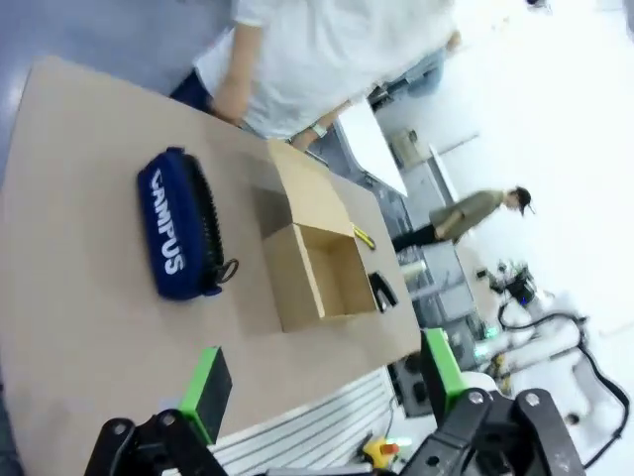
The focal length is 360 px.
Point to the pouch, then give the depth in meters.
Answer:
(178, 223), 0.439 meters

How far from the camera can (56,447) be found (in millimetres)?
256

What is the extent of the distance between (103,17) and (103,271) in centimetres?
189.6

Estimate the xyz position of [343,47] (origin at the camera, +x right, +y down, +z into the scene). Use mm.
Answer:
(60, -441, 727)

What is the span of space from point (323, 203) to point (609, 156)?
14.525 feet

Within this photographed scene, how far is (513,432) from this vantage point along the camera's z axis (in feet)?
0.281

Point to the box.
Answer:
(314, 260)

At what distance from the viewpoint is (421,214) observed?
4.366 m

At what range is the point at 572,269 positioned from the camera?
11.497 ft

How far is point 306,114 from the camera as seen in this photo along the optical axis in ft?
2.982

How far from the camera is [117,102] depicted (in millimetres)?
506

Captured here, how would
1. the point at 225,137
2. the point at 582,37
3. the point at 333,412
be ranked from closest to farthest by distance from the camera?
the point at 225,137, the point at 333,412, the point at 582,37

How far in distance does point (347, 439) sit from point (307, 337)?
0.394m

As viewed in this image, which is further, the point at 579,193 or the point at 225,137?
the point at 579,193

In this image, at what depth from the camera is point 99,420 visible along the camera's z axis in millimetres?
311

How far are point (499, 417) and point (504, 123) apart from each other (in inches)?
192.04

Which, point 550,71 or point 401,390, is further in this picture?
point 550,71

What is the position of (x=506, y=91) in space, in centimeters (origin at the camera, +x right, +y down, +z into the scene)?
(252.5, -200.9, 402.0)

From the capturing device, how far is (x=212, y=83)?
83.0 centimetres
